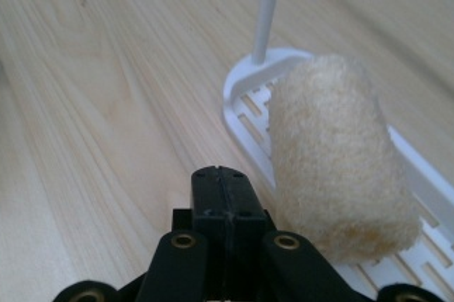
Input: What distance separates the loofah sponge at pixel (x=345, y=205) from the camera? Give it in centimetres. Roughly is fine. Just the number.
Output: 11
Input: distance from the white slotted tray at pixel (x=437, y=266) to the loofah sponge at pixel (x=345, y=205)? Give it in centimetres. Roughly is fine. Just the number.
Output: 7
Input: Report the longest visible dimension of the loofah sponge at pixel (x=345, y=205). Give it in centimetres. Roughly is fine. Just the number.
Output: 9
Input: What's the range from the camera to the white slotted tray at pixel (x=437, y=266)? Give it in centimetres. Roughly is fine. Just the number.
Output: 14
